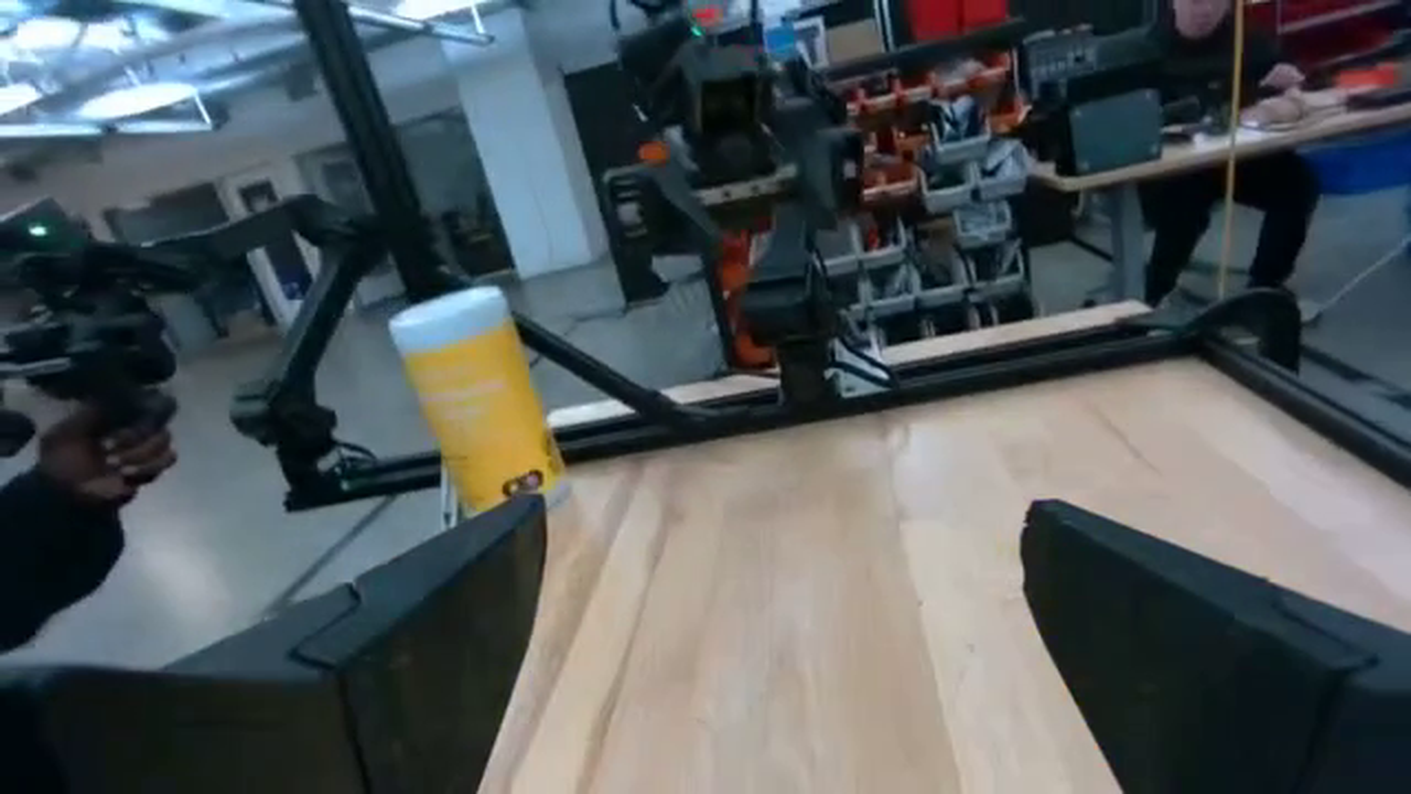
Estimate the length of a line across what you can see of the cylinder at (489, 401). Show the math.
Physical size ≈ 10.0 cm
Edges: (429, 423), (533, 386)
Size in pixels = √((533 − 429)² + (423 − 386)²) = 110 px
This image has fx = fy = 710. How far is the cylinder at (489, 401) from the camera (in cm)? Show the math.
Depth = focal length × physical size / size in pixels = 710 × 10.0 / 110 = 64.5 cm
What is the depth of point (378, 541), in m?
2.692
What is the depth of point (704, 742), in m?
0.388
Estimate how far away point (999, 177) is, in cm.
207.3
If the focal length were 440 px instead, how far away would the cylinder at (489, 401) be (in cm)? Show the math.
Depth = focal length × physical size / size in pixels = 440 × 10.0 / 110 = 40.0 cm
